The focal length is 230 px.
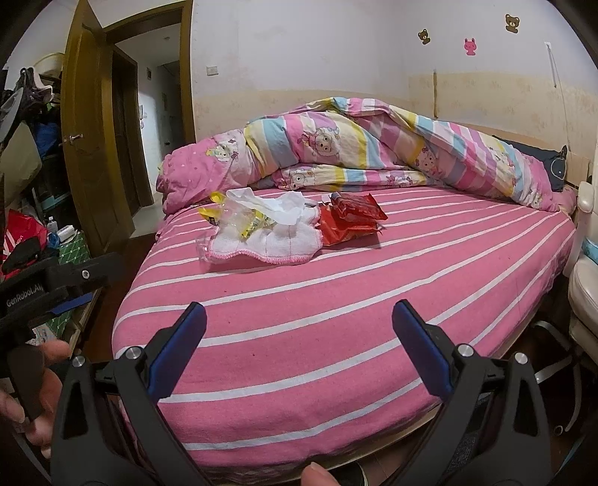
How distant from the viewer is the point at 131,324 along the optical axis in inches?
9.68

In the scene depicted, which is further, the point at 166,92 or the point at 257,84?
the point at 166,92

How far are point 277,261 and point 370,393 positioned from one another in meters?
0.24

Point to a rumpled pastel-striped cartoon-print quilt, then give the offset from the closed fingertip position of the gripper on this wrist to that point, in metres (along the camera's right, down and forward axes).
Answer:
(373, 149), offset (0.250, -0.346, 0.583)

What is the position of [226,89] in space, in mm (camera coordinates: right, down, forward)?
(-547, -1125, 1394)

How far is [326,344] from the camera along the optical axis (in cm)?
24.0

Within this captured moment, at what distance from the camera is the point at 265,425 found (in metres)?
0.18

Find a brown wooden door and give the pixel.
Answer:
(86, 149)

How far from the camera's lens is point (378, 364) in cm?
22.1

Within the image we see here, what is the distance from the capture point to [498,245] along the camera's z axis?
37.1cm

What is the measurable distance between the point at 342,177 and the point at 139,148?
266.3 centimetres

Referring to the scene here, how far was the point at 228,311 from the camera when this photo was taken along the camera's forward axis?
0.903 feet

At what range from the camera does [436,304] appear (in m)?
0.27

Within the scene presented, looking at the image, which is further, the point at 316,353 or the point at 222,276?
the point at 222,276

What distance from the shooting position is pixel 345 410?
0.638 ft

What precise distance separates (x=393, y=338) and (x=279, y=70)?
188.8 centimetres

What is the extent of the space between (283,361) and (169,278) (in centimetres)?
23.5

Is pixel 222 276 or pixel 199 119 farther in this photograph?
pixel 199 119

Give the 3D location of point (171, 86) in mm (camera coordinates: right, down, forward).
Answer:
(-2370, -2856, 3061)
